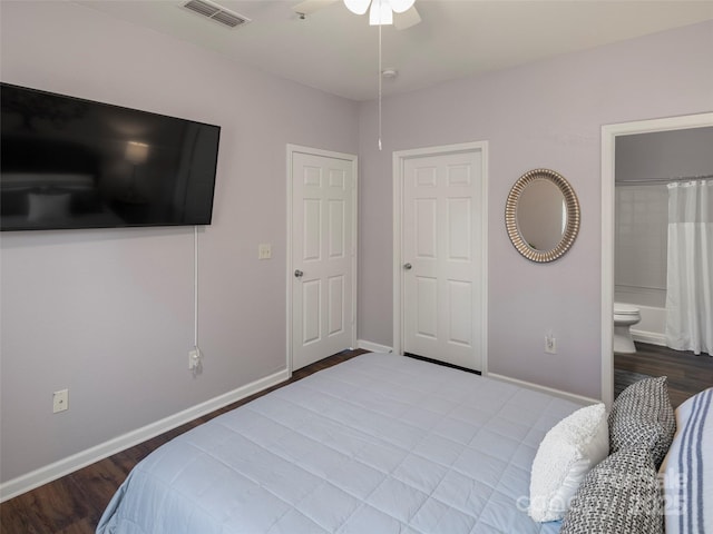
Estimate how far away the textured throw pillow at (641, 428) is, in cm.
137.9
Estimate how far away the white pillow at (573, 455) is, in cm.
121.3
